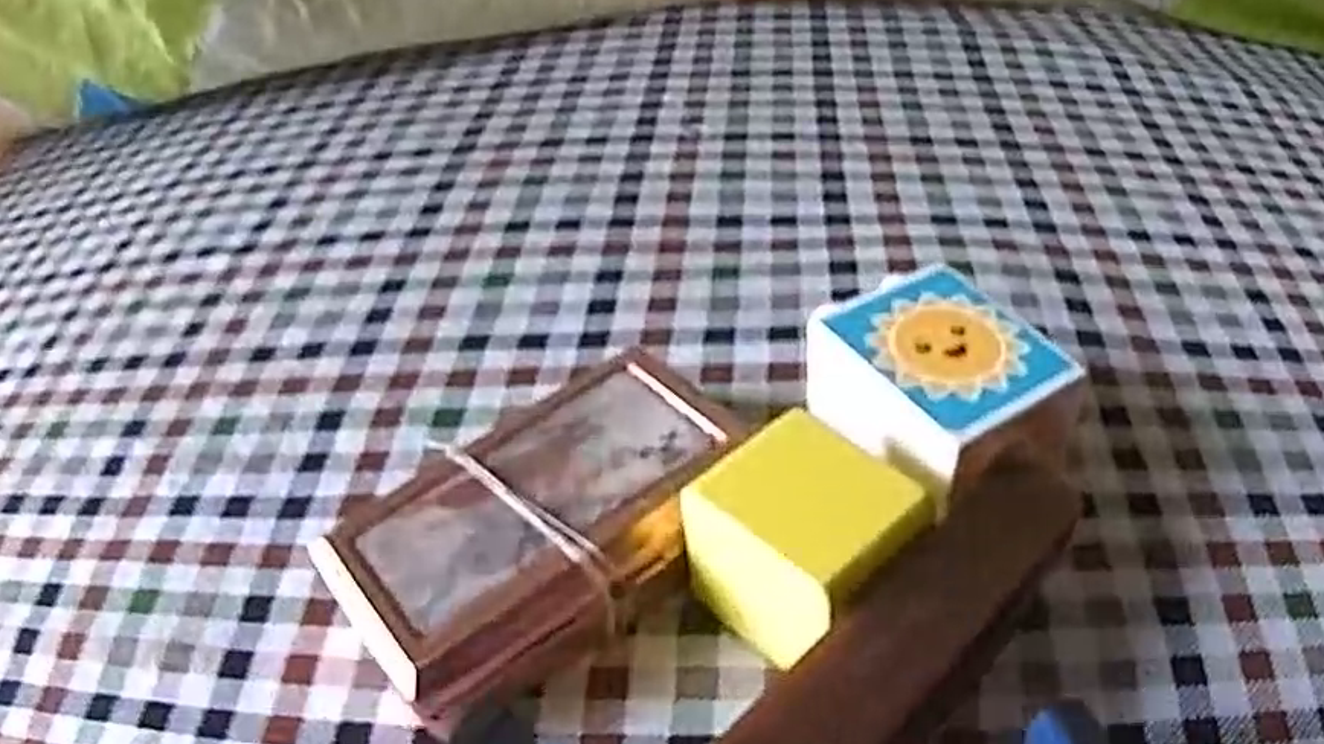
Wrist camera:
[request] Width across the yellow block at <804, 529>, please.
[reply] Approximately 3.5 cm
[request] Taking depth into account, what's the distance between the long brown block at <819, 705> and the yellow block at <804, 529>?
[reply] Approximately 2.6 cm
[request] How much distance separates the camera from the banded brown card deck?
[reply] Approximately 14.4 cm
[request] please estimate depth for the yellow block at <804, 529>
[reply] Approximately 13.1 cm
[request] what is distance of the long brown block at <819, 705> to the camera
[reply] Approximately 11.7 cm
